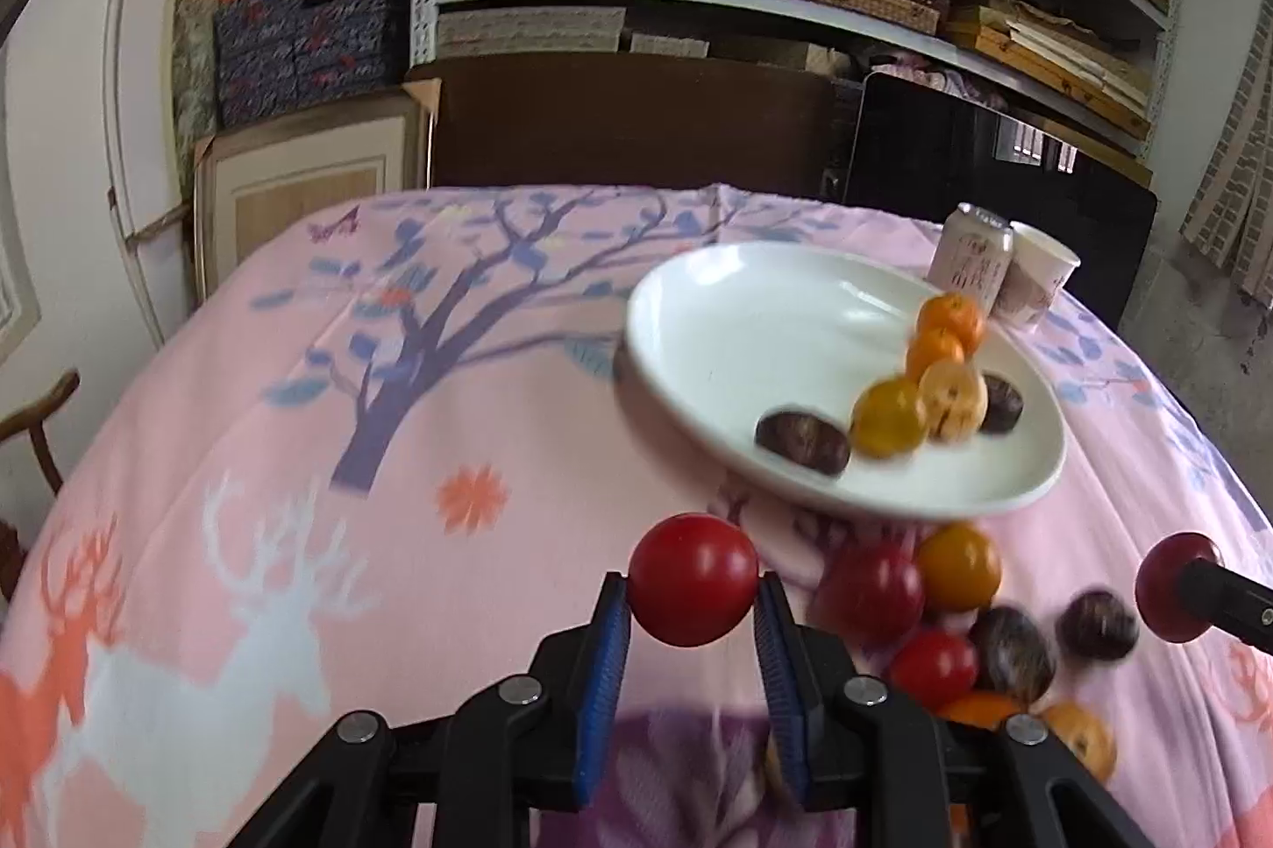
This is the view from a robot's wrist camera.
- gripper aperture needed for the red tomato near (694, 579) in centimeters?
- 2.8 cm
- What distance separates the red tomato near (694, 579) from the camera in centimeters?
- 10.8 cm
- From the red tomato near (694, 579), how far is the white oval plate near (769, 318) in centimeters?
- 26.1 cm
